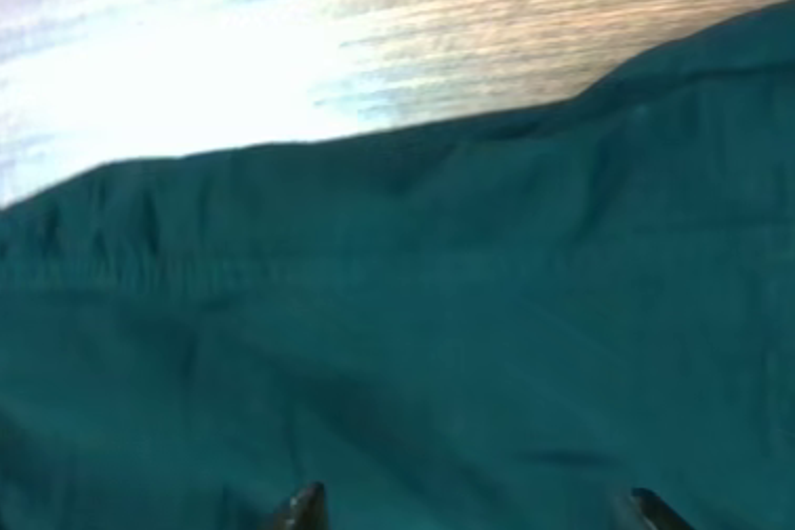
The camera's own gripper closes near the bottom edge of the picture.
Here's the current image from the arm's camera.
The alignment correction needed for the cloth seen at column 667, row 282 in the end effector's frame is 6.1 centimeters right and 2.9 centimeters down.
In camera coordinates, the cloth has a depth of 23.1 centimeters.
